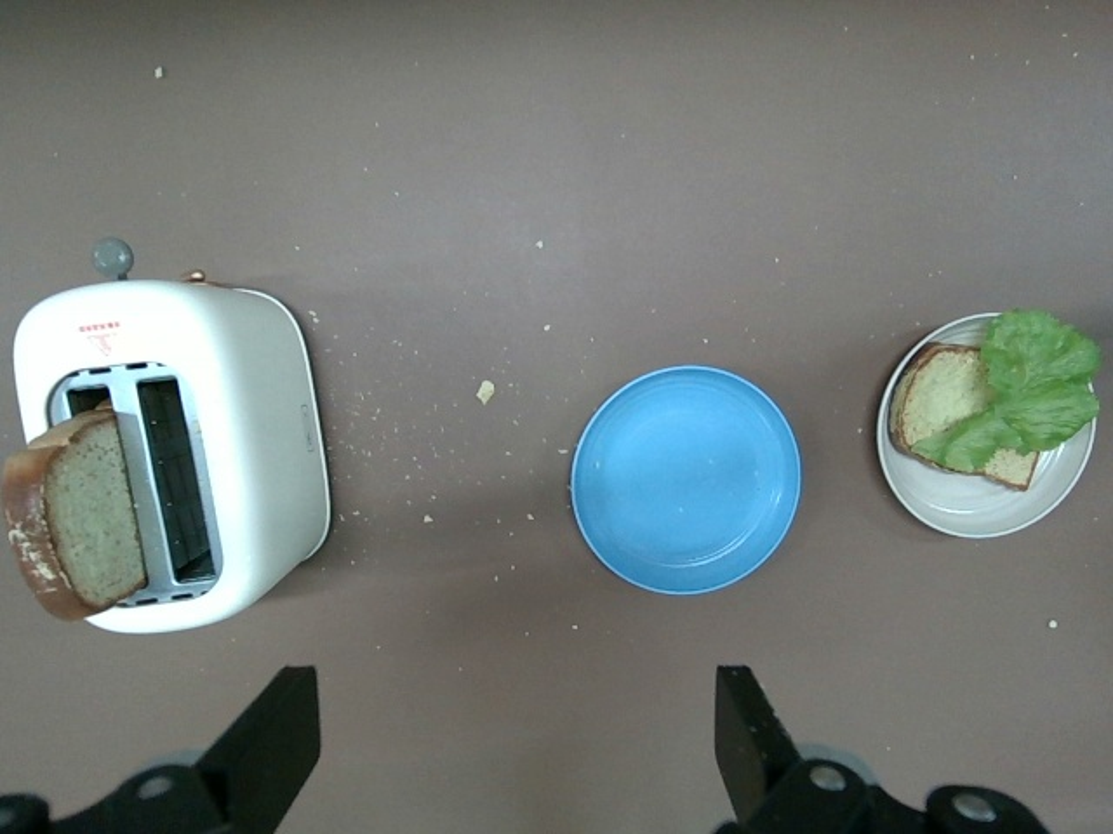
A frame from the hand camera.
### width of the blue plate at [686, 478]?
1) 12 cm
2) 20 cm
2

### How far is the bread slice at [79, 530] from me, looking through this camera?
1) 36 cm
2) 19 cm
1

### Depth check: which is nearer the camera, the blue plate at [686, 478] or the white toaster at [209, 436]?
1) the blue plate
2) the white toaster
2

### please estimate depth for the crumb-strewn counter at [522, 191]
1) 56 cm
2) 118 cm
1

